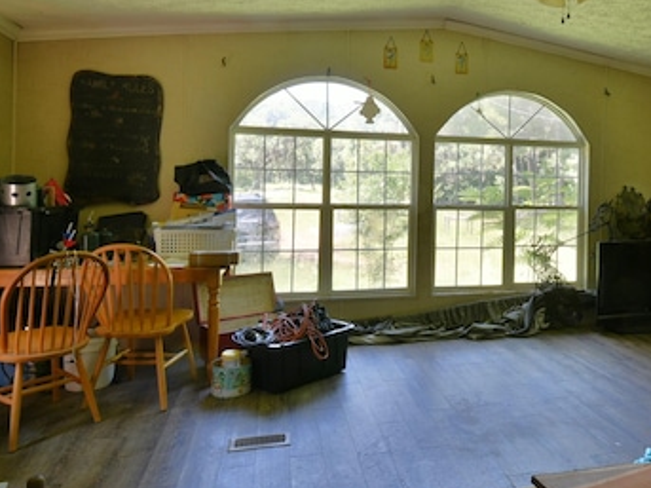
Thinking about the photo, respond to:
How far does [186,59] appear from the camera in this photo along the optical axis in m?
4.52

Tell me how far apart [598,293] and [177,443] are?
3501 mm

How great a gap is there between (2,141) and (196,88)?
52.0 inches

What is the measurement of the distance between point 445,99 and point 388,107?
0.50 metres

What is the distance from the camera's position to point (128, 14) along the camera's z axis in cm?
406

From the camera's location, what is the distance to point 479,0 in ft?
12.8

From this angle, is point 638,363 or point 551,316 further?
point 551,316

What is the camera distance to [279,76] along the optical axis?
15.0 feet

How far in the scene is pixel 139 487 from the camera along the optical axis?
260 centimetres

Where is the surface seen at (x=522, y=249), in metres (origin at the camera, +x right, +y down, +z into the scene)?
(1.83, 0.05, 5.01)

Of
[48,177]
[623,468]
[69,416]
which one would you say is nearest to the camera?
[623,468]

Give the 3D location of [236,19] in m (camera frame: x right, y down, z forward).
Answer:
(-0.66, -1.73, 4.38)

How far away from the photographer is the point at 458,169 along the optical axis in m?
4.87

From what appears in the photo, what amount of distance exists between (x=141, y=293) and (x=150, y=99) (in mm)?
1791

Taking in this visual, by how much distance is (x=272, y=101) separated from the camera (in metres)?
4.68

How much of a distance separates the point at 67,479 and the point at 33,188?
176 cm

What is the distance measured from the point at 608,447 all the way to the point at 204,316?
9.45 feet

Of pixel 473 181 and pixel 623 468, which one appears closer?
pixel 623 468

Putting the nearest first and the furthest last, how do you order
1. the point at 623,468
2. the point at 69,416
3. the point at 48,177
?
the point at 623,468 < the point at 69,416 < the point at 48,177

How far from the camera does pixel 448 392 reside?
3.46 m

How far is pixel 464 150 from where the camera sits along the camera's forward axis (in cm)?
486

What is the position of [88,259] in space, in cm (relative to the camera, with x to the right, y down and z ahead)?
(-121, 6, 325)

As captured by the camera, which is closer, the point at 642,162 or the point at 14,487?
the point at 14,487
